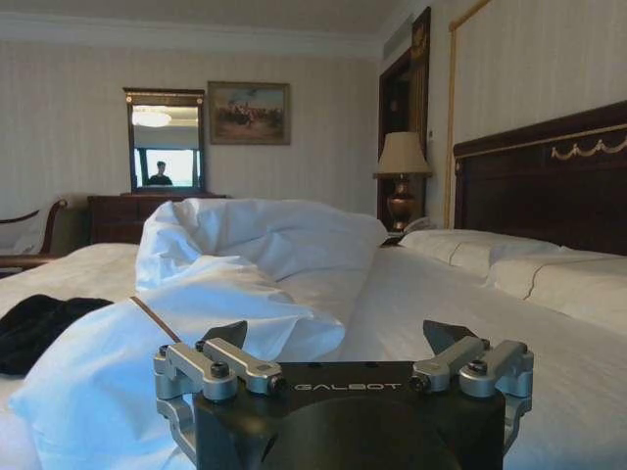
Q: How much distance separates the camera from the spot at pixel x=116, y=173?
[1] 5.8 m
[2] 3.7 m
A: 2
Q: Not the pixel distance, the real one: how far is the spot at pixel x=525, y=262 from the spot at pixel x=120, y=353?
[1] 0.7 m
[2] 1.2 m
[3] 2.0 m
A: 2
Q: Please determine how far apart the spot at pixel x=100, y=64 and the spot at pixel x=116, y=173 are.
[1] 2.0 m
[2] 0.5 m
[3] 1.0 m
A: 3
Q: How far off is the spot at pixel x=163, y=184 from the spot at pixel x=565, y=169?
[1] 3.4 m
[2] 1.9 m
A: 1
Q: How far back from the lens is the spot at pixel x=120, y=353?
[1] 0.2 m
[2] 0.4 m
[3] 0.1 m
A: 2
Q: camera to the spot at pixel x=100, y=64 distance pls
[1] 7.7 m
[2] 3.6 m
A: 2
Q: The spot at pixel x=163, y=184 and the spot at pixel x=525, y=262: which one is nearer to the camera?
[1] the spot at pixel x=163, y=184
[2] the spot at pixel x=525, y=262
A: 2
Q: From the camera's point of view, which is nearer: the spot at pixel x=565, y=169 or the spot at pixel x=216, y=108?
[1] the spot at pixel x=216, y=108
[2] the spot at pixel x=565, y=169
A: 2
